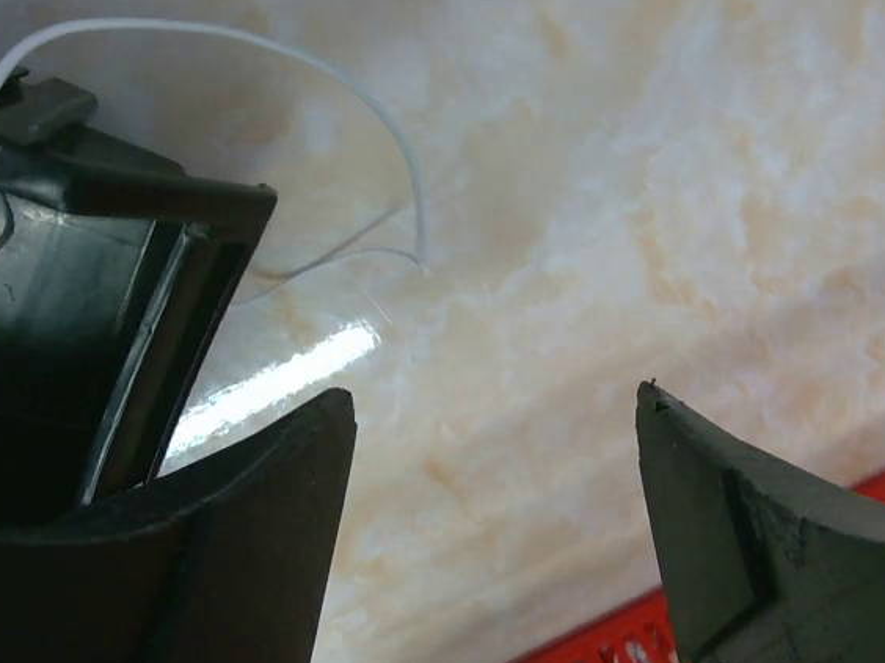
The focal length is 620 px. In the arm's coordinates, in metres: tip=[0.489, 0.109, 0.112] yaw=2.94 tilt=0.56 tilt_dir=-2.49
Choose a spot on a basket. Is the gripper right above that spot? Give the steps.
Basket: pixel (622, 657)
Going straight down, the gripper lands at: (398, 273)
Gap right in the image ≈ 0.104 m
Gap up in the image ≈ -0.239 m
Image right, in the arm's axes = (cos(yaw), sin(yaw)) = (cos(2.94), sin(2.94)) = (-0.980, 0.200)
Image up, in the arm's axes = (-sin(yaw), cos(yaw)) = (-0.200, -0.980)
Move = gap right · image right + gap up · image up = 0.104 · (-0.980, 0.200) + (-0.239) · (-0.200, -0.980) = (-0.054, 0.255) m
New position = tip + move = (0.489, 0.109) + (-0.054, 0.255) = (0.435, 0.364) m
Length of the move = √((-0.054)² + 0.255²) = 0.261 m
Lined up (within 0.02 m)? 0.261 ≥ 0.02, so no
